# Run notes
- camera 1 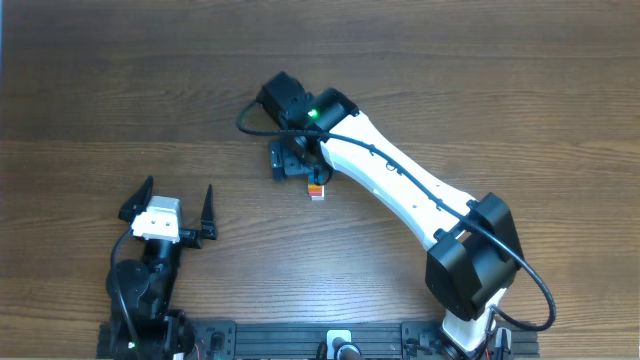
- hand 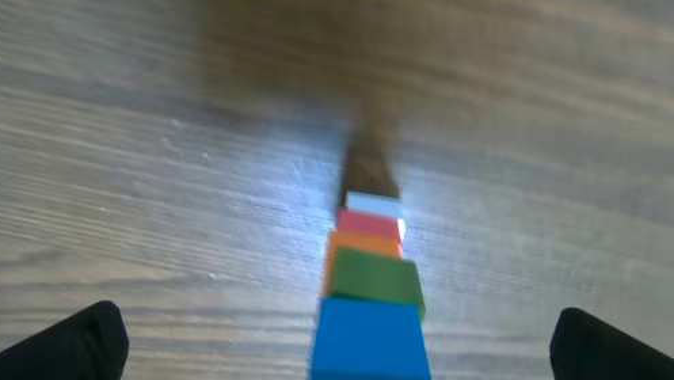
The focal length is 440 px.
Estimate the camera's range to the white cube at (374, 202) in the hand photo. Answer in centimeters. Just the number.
20.8

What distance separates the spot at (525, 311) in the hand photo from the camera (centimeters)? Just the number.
23.0

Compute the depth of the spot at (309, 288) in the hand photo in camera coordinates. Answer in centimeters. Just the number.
23.3

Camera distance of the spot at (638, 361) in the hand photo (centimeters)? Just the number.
7.1

